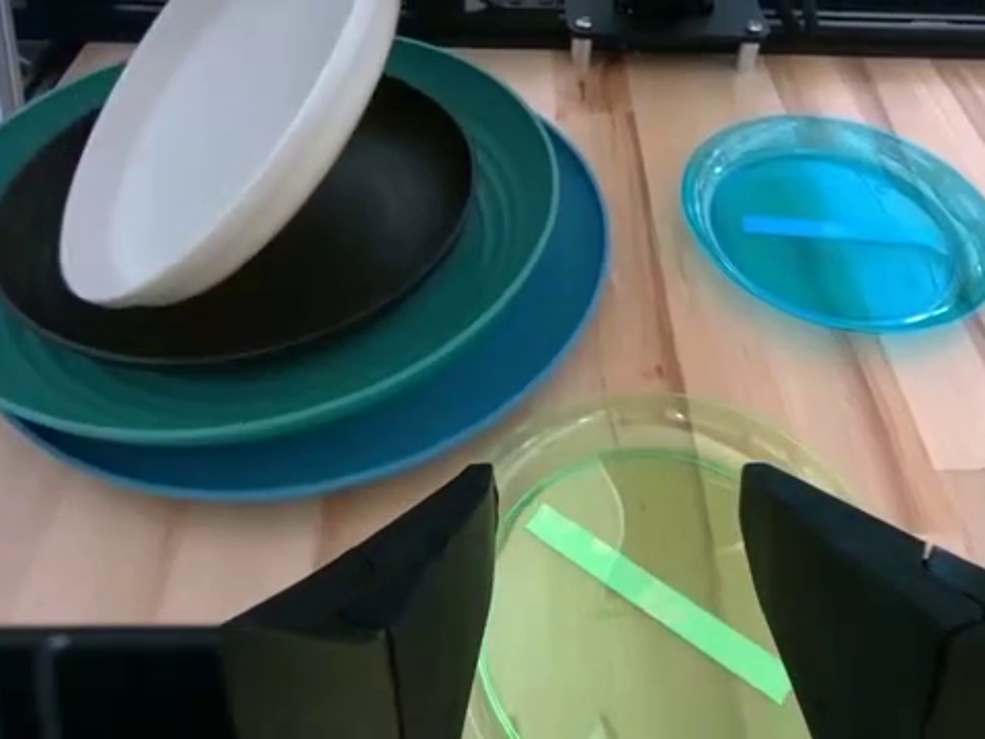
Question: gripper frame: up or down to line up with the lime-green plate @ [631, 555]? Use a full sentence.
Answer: To aim directly at the lime-green plate @ [631, 555], the end effector must shift, in its own frame, down.

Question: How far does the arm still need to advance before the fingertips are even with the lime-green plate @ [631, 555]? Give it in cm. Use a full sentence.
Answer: Along where the gripper points, the separation between its tips and the lime-green plate @ [631, 555] is 9.7 cm.

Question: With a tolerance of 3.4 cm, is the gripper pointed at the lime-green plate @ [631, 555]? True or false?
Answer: False.

